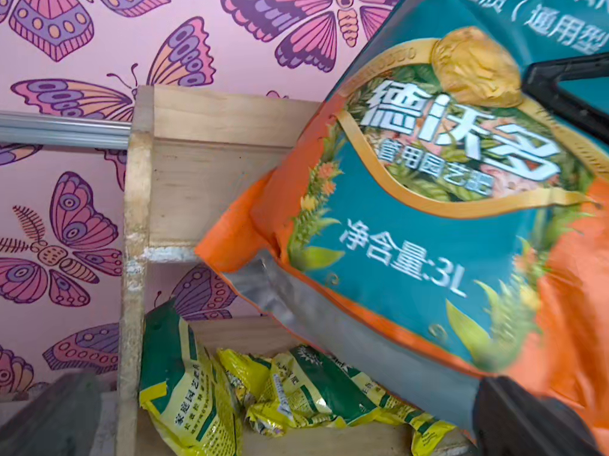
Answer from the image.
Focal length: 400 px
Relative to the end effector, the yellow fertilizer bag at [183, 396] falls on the left.
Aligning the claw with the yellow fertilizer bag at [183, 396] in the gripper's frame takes 7.6 cm left and 18.6 cm down.
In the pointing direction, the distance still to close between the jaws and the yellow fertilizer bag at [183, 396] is 13.2 cm.
